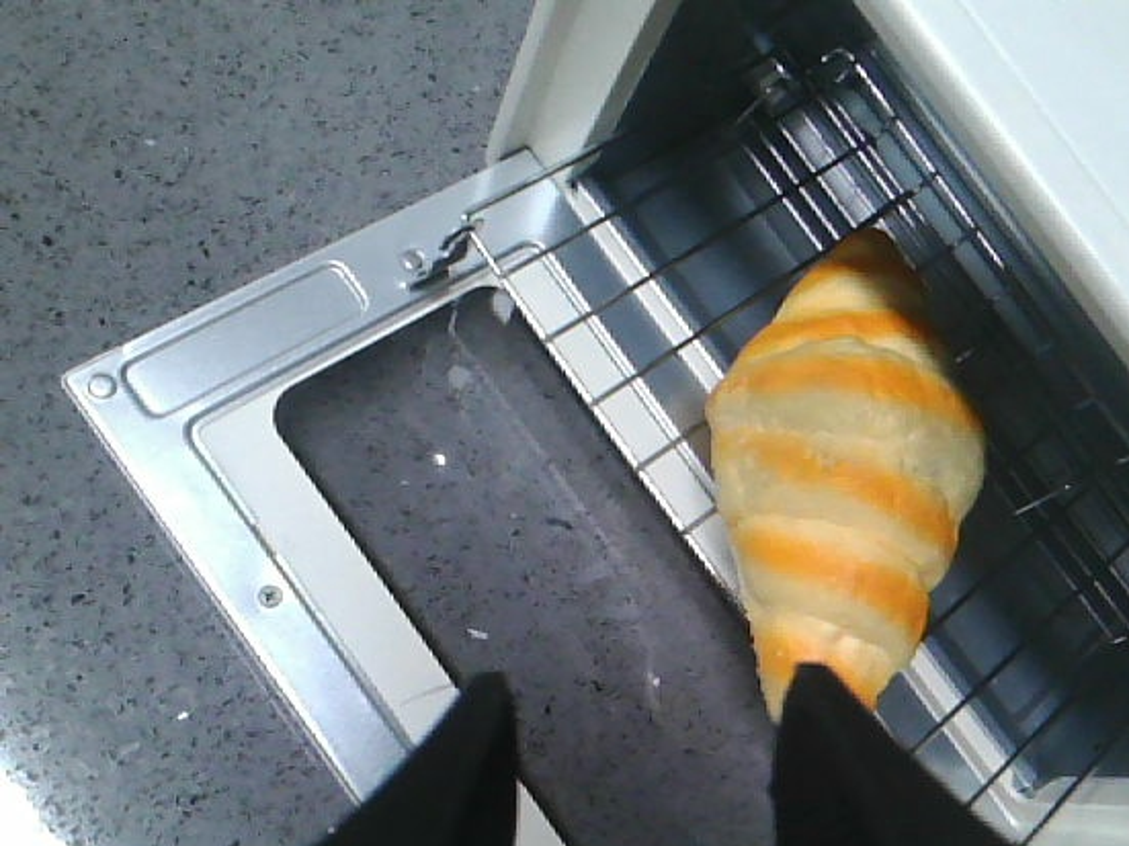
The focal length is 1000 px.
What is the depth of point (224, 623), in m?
0.31
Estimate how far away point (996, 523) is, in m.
0.39
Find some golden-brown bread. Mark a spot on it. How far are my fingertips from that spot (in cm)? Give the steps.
Where the fingertips would meet: at (669, 742), depth ≈ 11.7 cm
Golden-brown bread: at (845, 439), depth ≈ 26.6 cm
Forward = object depth - fingertip depth = 26.6 - 11.7 = 14.9 cm
Right of the fingertips ≈ 4.8 cm
Down from the fingertips ≈ -4.0 cm
Total distance = sqrt(forward^2 + right^2 + down^2) = sqrt(14.9^2 + 4.8^2 + (-4.0)^2) = 16.2 cm
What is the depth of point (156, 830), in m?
0.28
